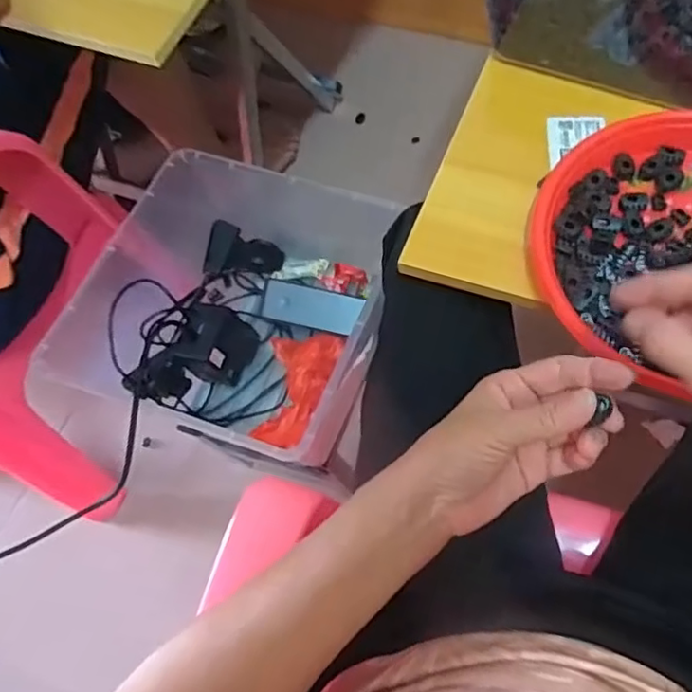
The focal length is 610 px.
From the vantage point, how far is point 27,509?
3.400 feet

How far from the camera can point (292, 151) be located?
1.215 metres

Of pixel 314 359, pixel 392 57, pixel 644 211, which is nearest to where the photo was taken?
pixel 644 211

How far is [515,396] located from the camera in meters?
0.340

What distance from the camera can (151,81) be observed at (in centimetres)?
88.7

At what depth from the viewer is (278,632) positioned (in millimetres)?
332

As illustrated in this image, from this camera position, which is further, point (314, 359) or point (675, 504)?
point (314, 359)

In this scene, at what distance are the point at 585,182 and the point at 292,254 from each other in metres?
0.457

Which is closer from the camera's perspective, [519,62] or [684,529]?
[684,529]

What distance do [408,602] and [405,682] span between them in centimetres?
17.4

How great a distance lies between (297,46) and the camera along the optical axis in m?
1.372

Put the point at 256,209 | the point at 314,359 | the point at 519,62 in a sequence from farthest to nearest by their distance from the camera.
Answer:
the point at 256,209 > the point at 314,359 > the point at 519,62

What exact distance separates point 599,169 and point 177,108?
0.685 metres

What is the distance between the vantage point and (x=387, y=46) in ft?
3.884

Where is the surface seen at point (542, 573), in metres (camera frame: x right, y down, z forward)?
(0.168, 0.192, 0.491)

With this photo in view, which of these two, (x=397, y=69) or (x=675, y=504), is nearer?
(x=675, y=504)

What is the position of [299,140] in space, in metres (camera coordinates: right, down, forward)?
(-0.077, -0.399, 1.229)

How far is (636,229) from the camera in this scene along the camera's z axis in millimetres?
421

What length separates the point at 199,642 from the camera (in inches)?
13.18

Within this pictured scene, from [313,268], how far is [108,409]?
35.2cm

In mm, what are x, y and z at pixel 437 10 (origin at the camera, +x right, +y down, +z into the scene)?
(194, -675, 1219)

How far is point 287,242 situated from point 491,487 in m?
0.576

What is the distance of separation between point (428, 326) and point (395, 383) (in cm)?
5.7
